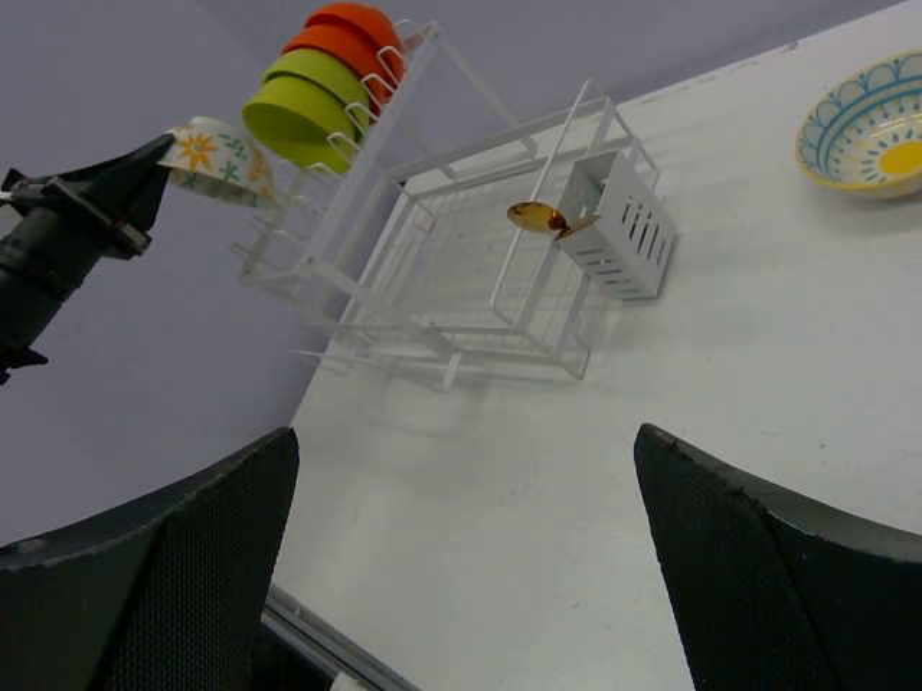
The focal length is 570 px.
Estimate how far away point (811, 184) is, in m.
0.478
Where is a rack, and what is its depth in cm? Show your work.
Pixel: (437, 294)
Edge pixels: (385, 369), (491, 91)
Apparent span = √((491 − 385)² + (369 − 91)²) = 298 px
Physical span ≈ 38.1 cm
Distance = focal length × physical span / apparent span = 570 × 38.1 / 298 = 72.9 cm
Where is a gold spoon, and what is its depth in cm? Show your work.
Pixel: (536, 216)
Edge pixels: (507, 211), (582, 227)
Apparent span = √((582 − 507)² + (227 − 211)²) = 77 px
Physical span ≈ 5.8 cm
Distance = focal length × physical span / apparent span = 570 × 5.8 / 77 = 42.9 cm
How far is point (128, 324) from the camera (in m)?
0.783
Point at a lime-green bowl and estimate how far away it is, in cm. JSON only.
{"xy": [293, 114], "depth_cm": 52.1}
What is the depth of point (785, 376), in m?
0.416
